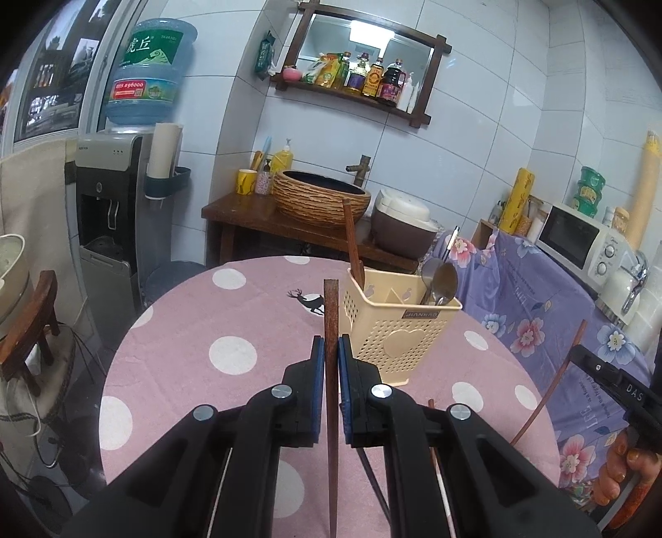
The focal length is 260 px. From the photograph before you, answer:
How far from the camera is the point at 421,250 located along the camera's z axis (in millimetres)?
853

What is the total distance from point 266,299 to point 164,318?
0.189 m

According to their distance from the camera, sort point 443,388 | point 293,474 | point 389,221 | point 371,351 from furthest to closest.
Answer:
point 389,221
point 443,388
point 371,351
point 293,474

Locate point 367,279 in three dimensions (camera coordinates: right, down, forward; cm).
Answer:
(4.3, 0.2, 30.8)

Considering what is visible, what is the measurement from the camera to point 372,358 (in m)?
0.298

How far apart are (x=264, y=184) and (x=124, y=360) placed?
3.190ft

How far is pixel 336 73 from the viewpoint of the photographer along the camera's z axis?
0.855 metres

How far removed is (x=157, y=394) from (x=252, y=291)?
272 mm

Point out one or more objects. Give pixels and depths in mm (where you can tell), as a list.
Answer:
- woven basin [321,199]: 806 mm
- wooden stool [33,323]
- round table [232,315]: 394 mm
- dark chopstick [370,476]: 214 mm
- cream utensil holder [397,327]: 271 mm
- brown chopstick [331,315]: 120 mm

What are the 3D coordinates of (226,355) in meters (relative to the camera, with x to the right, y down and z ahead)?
(-0.146, 0.108, 0.319)

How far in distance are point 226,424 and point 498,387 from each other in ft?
1.681

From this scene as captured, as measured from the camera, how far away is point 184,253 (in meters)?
0.933

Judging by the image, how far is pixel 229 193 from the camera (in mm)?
994

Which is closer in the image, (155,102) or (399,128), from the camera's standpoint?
(155,102)

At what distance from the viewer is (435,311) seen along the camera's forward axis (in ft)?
0.896

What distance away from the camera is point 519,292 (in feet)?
2.782

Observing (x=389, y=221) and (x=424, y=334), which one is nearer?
(x=424, y=334)

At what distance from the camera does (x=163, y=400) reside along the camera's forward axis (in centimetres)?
22.3
